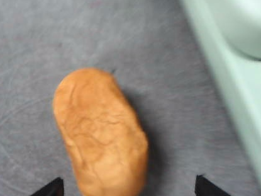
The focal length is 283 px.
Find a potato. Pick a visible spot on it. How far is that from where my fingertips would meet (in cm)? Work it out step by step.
Where the fingertips would meet: at (131, 186), depth ≈ 12.3 cm
Potato: at (100, 137), depth ≈ 16.6 cm
Forward = object depth − fingertip depth = 16.6 − 12.3 = 4.3 cm
Right of the fingertips ≈ -1.8 cm
Down from the fingertips ≈ -1.9 cm
Straight-line distance = √(forward² + right² + down²) = √(4.3² + (-1.8)² + (-1.9)²) = 5.0 cm
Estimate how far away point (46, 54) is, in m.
0.23
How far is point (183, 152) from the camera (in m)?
0.21
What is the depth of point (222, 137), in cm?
21.2
